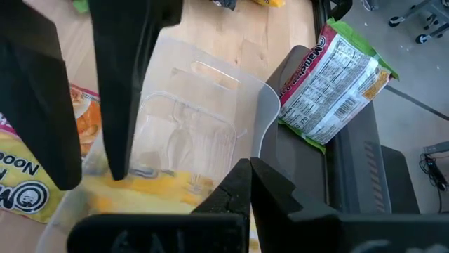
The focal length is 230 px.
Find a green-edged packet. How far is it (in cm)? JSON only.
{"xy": [330, 77], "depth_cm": 27.3}
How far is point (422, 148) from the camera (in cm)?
209.7
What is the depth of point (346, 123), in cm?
30.2
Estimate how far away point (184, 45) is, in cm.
30.8
